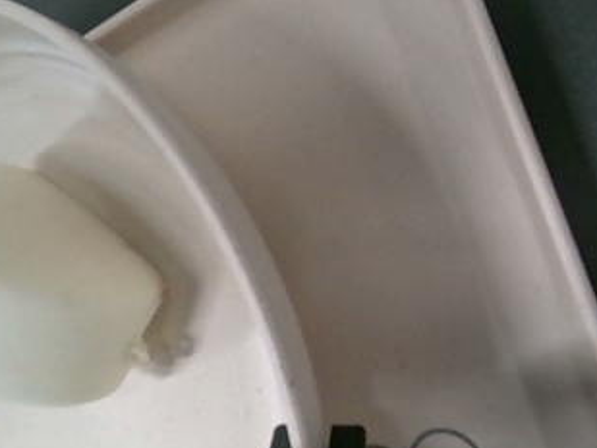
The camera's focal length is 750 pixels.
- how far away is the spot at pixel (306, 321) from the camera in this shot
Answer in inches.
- About 7.5 inches.
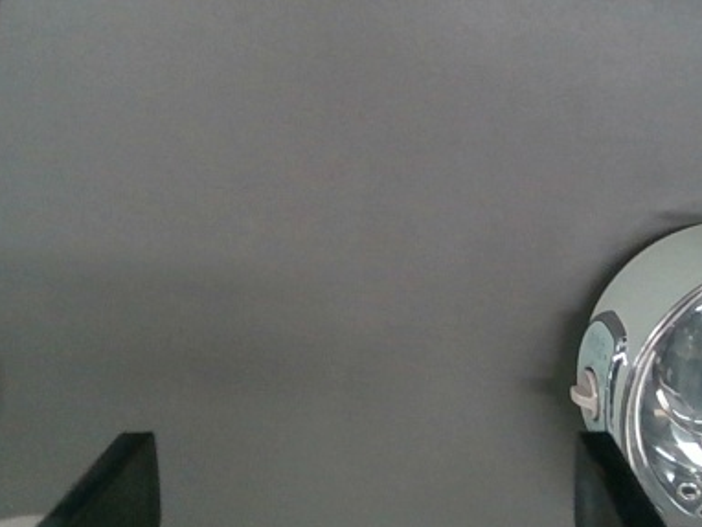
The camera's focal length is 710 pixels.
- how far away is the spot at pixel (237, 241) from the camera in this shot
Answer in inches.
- About 25.3 inches.
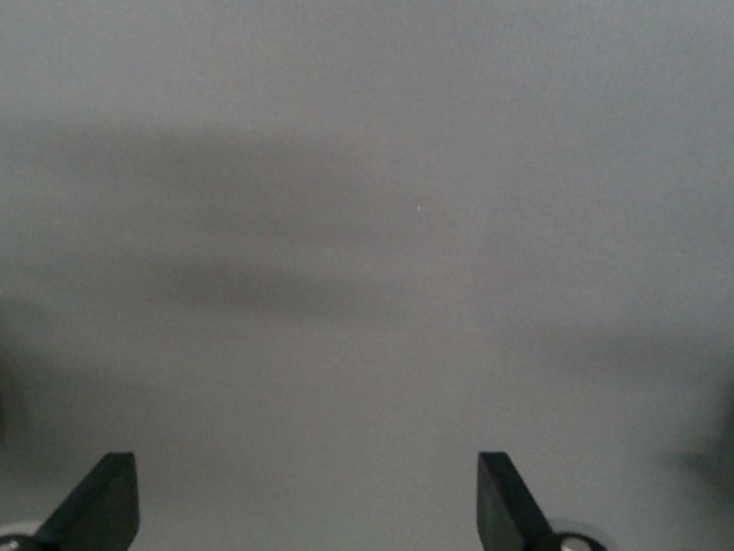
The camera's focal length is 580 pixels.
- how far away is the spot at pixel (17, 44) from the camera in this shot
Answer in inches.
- About 13.4 inches.
